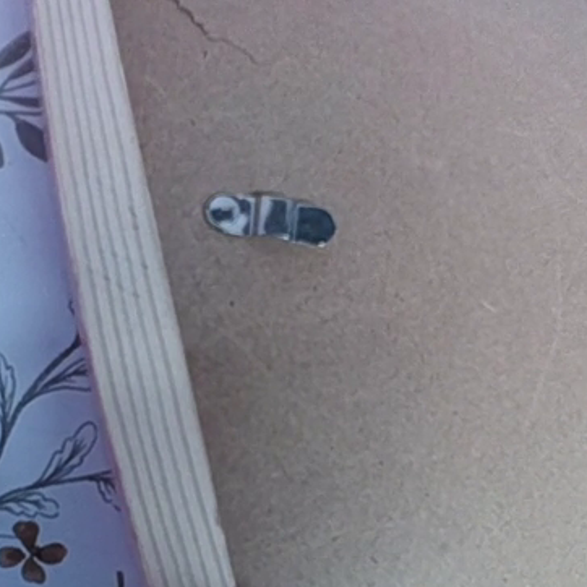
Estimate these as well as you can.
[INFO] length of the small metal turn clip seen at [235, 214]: 2.5 cm.
